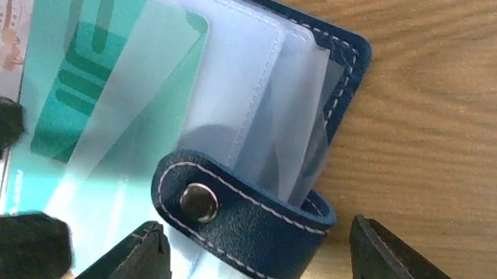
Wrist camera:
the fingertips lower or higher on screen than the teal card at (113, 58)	lower
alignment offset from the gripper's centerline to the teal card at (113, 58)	3.8 cm left, 4.2 cm up
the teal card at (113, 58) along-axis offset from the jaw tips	2.1 cm
